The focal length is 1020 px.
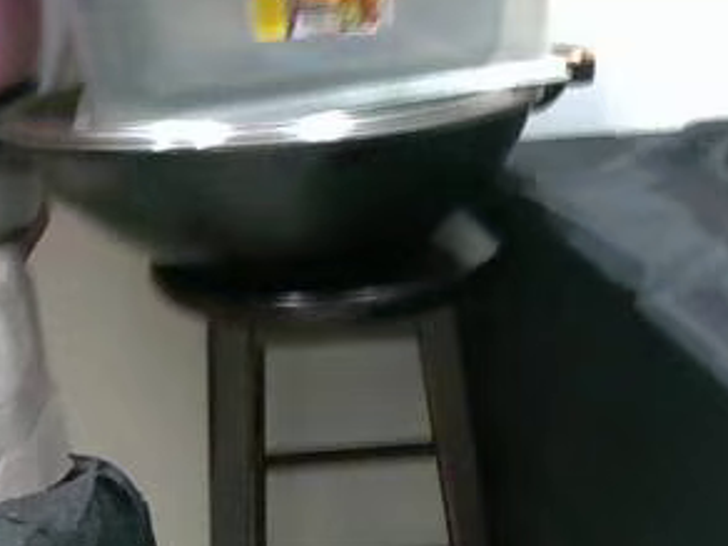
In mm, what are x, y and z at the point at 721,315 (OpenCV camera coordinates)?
(177, 21, 495)

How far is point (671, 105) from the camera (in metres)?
0.964

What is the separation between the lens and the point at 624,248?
0.612 meters

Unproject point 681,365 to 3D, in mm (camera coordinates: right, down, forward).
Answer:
(148, 43, 466)

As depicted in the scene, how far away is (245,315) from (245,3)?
20.2cm

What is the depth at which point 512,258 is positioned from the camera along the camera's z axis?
749 mm

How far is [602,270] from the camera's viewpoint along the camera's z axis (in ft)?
1.926

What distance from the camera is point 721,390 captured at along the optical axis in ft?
1.411

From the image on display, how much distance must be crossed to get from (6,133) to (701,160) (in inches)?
20.34

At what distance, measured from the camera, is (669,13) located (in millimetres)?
938

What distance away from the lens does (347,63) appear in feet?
2.223

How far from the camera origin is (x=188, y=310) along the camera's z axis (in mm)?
736

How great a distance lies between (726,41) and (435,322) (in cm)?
43.0

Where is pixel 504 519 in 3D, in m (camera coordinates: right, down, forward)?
(0.110, 0.192, 0.773)

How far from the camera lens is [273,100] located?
2.224ft
